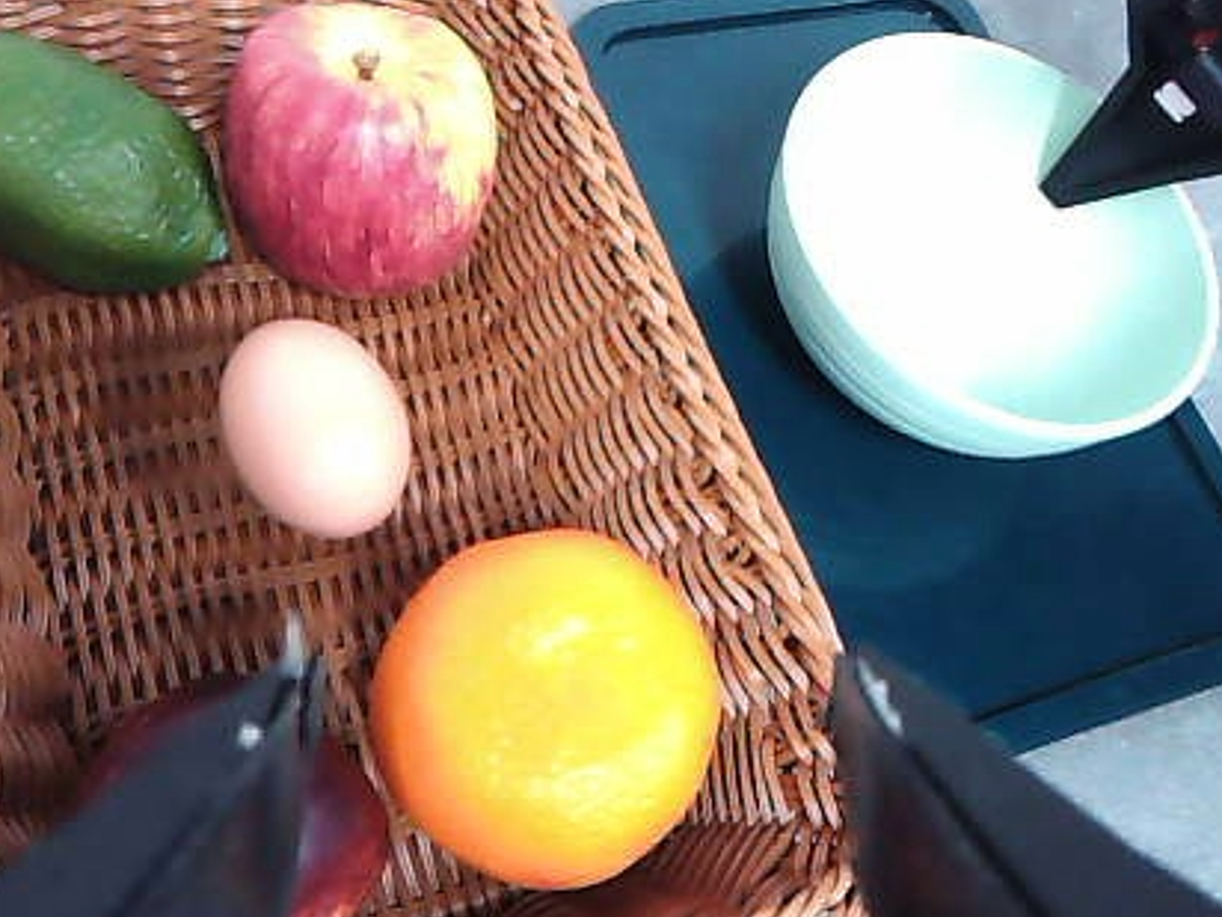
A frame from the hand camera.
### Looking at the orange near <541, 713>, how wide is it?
~7.5 cm.

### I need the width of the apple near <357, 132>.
~6.7 cm.

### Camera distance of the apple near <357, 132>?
~32.5 cm.

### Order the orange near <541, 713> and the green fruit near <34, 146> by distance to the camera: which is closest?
The orange.

